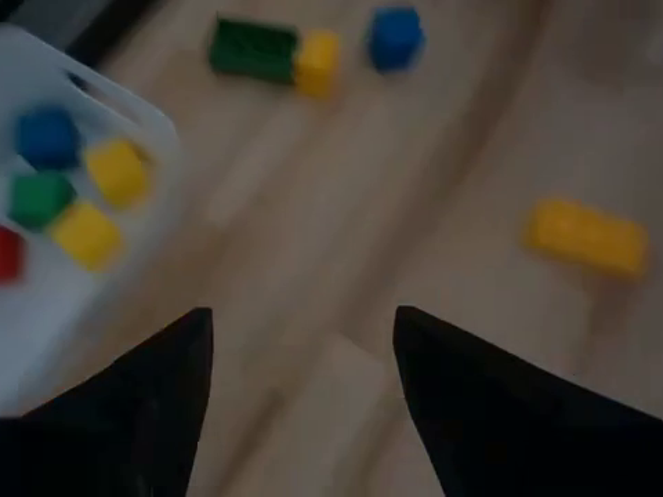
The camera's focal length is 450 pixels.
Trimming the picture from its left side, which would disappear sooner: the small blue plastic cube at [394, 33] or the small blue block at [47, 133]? The small blue block
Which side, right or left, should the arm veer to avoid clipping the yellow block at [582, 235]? Left
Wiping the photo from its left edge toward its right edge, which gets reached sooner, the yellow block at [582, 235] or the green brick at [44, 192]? The green brick
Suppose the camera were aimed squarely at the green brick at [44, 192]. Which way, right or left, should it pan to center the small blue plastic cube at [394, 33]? Right
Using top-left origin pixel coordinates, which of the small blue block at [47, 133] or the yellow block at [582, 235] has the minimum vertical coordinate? The small blue block
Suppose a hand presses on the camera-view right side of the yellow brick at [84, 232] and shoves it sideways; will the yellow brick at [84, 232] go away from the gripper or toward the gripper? Away from the gripper
